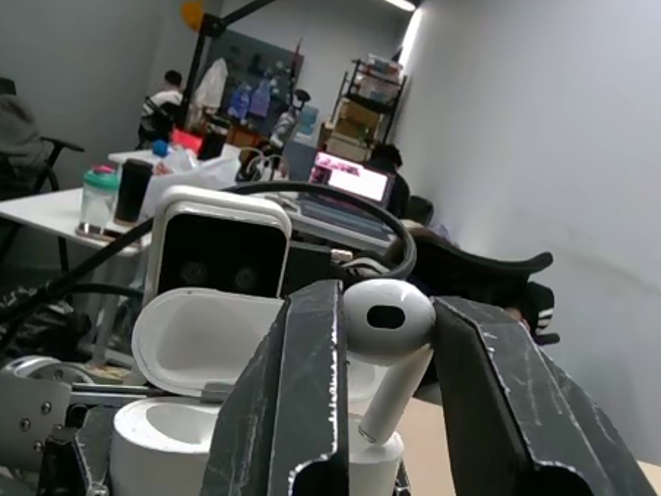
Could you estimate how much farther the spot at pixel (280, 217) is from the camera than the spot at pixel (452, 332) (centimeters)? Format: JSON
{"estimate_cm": 10.9}

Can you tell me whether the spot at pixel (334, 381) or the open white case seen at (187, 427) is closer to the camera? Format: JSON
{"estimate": "spot at pixel (334, 381)"}

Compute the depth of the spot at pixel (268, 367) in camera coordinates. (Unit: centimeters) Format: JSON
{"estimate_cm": 6.9}

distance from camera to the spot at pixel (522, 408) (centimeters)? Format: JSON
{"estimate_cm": 6.3}

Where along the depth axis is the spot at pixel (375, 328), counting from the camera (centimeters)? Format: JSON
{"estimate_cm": 9.5}

